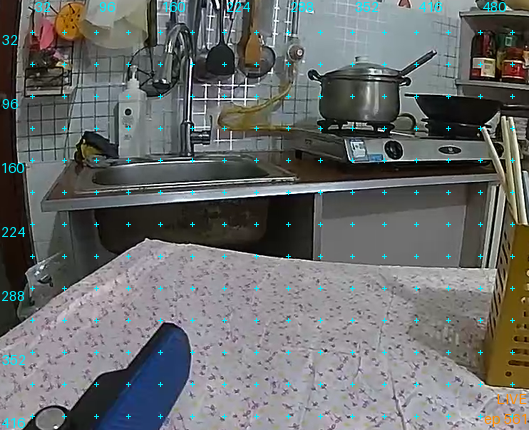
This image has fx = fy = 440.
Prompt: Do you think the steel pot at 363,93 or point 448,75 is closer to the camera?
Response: The steel pot at 363,93, I think.

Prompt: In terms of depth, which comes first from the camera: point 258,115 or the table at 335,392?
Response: Looks like the table at 335,392.

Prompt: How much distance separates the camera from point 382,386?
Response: Looks like 0.29 meters.

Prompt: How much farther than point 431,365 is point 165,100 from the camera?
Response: My estimate is 1.06 meters.

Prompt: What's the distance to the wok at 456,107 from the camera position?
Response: About 1.35 meters.

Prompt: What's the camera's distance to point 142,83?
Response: That's 1.31 meters.

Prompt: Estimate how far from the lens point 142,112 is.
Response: Depth: 1.33 meters.

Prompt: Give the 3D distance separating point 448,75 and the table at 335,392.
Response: Approximately 1.79 meters.

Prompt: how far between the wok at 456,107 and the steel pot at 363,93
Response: 0.39 meters

